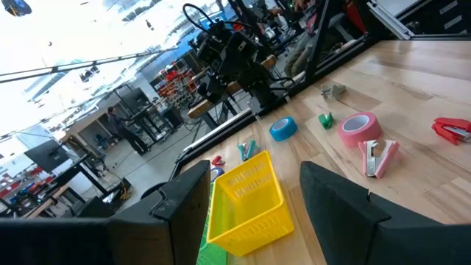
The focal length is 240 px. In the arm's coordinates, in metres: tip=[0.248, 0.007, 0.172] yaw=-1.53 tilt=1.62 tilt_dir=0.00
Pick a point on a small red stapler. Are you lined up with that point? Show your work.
Small red stapler: pixel (452, 129)
Spot straight below the gripper: below the picture
Offset right in the picture ≈ 0.188 m
Offset up in the picture ≈ 0.170 m
Picture right, in the arm's axes = (cos(yaw), sin(yaw)) = (cos(-1.53), sin(-1.53)) = (0.041, -0.999)
Picture up, in the arm's axes = (-sin(yaw), cos(yaw)) = (0.999, 0.041)
Move = offset right · picture right + offset up · picture up = 0.188 · (0.041, -0.999) + 0.170 · (0.999, 0.041) = (0.178, -0.181) m
New position = tip + move = (0.248, 0.007) + (0.178, -0.181) = (0.426, -0.174) m
Length of the move = √(0.178² + (-0.181)²) = 0.254 m
Lined up (within 0.02 m)? 0.254 ≥ 0.02, so no
